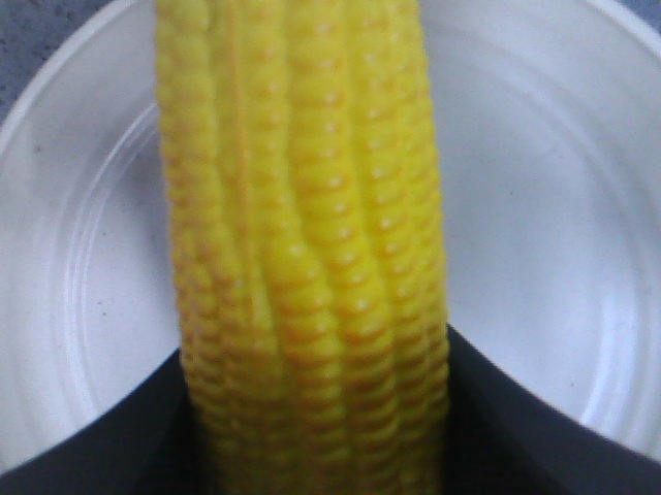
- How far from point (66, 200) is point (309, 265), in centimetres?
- 9.5 centimetres.
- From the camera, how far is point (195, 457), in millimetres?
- 87 millimetres.
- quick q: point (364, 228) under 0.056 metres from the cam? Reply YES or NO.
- NO.
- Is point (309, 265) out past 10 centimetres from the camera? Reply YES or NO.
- NO.
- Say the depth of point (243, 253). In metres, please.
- 0.076 metres.
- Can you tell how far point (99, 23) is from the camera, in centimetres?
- 12.2 centimetres.
